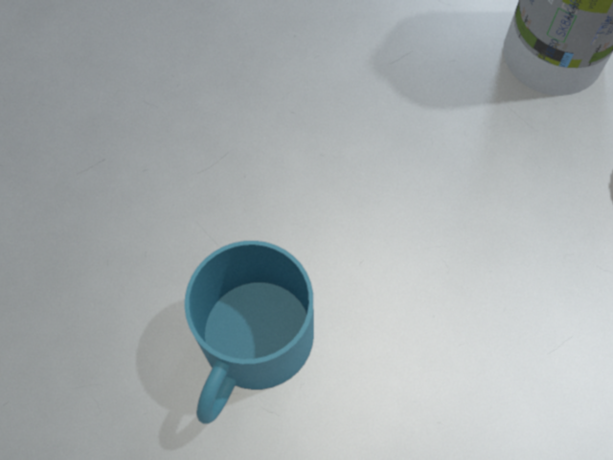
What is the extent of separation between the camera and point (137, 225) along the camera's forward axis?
1.988 ft

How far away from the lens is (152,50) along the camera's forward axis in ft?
2.20

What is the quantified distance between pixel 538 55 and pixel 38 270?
427 millimetres

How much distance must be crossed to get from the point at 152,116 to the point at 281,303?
19.8 centimetres

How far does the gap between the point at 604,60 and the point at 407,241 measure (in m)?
0.22

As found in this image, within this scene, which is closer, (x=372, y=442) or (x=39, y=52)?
(x=372, y=442)

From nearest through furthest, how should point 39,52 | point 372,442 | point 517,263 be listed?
point 372,442, point 517,263, point 39,52

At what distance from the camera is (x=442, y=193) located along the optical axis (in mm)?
614

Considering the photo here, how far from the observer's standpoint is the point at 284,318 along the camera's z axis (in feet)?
1.87

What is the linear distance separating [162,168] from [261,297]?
139mm

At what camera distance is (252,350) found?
0.56m

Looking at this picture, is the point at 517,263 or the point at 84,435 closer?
the point at 84,435

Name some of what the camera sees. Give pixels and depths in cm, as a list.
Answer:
- mug (249,319): 57.1 cm

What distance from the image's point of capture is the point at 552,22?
1.891ft

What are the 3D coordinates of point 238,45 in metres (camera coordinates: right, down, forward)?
(-0.059, -0.161, 0.672)

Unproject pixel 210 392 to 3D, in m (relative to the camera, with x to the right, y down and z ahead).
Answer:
(-0.060, 0.102, 0.484)

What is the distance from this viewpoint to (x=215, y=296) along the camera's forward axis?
56.5cm

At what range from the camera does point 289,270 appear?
20.91 inches
